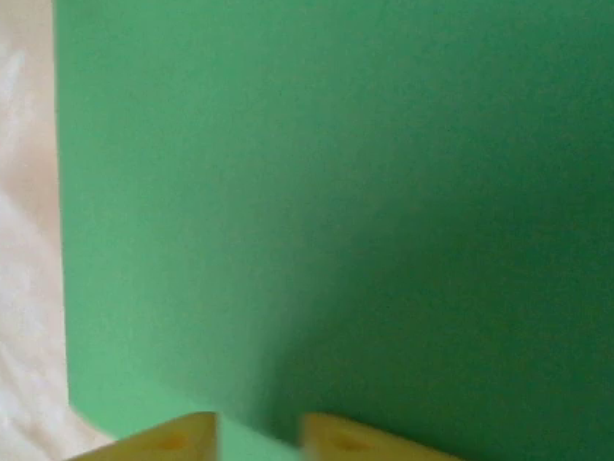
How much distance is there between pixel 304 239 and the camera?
0.275ft

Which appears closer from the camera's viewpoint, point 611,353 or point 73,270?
point 611,353

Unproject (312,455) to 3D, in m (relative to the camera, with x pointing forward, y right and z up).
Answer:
(0.080, 0.001, -0.031)

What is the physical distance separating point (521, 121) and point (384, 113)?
0.63 inches

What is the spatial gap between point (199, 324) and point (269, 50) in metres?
0.050

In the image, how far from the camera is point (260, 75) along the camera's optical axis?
0.262 feet

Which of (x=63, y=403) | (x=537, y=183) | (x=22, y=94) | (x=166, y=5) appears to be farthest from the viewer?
(x=63, y=403)

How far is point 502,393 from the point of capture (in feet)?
0.243

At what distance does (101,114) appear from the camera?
0.331ft

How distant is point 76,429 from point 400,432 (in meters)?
0.094

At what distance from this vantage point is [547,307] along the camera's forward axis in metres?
0.068

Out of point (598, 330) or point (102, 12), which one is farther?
point (102, 12)

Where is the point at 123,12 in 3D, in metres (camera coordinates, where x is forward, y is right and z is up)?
(0.091, -0.030, 0.036)

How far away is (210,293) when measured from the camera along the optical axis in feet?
0.323

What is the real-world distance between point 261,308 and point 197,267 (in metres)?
0.014

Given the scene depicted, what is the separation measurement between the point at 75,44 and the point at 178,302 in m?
0.050

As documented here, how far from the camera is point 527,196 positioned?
0.065 metres

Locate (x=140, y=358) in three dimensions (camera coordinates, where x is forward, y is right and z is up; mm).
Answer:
(116, -34, -26)

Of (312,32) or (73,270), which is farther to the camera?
(73,270)

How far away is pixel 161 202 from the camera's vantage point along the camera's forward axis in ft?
0.324

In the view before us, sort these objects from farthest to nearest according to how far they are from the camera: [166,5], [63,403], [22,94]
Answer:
[63,403], [22,94], [166,5]

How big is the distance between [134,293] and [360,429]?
52 mm

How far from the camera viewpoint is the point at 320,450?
78 millimetres
